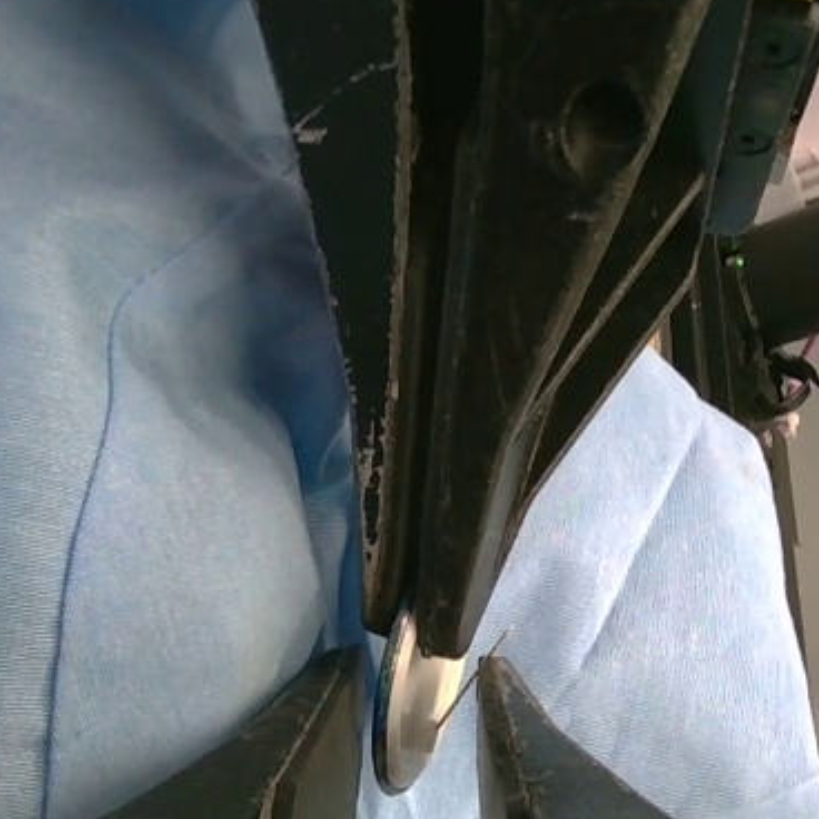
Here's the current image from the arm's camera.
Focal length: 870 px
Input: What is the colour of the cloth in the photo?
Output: Light blue
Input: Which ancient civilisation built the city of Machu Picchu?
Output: The Inca civilisation
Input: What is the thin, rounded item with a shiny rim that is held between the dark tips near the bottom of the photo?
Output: A small disc-like object with a pin
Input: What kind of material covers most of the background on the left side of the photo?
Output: Creased fabric
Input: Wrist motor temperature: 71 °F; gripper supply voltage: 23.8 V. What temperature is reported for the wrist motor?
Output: The wrist motor temperature is reported as 71 °F.
